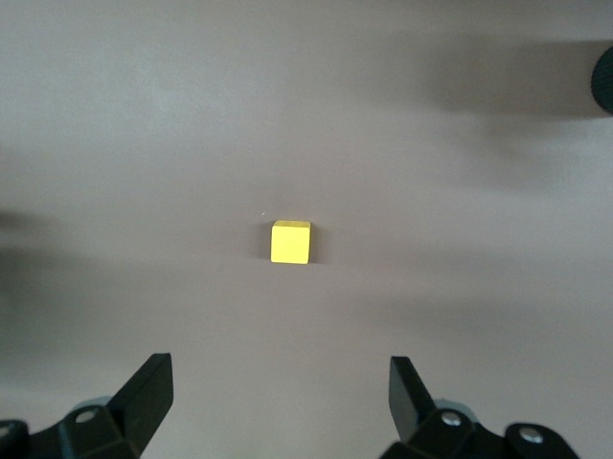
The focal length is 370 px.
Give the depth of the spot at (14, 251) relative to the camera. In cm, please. 55.7 cm
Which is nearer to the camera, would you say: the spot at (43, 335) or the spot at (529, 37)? The spot at (529, 37)
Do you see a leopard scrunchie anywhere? No
